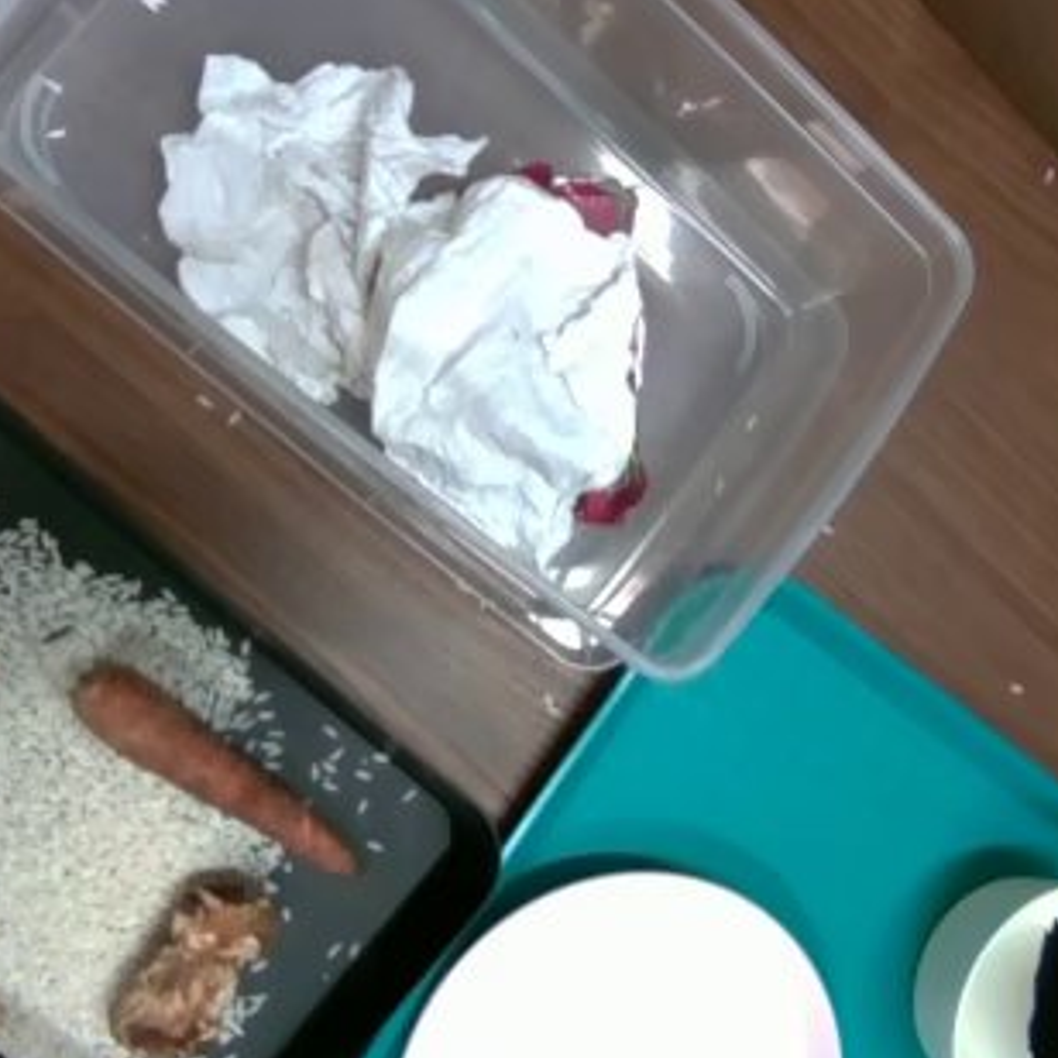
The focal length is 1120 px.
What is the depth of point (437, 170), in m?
0.40
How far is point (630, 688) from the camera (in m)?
0.45
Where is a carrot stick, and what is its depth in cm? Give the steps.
Pixel: (135, 716)
Endpoints: (81, 677), (345, 874)
Size in the image = sqrt((345 - 81)^2 + (874 - 677)^2) = 329 px
True size ≈ 12.0 cm
Distance from the camera = focal length * true size / size in the image = 1120 * 12.0 / 329 = 40.9 cm
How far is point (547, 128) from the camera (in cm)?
44.1
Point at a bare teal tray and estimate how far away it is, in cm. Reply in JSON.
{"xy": [798, 778], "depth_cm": 47.3}
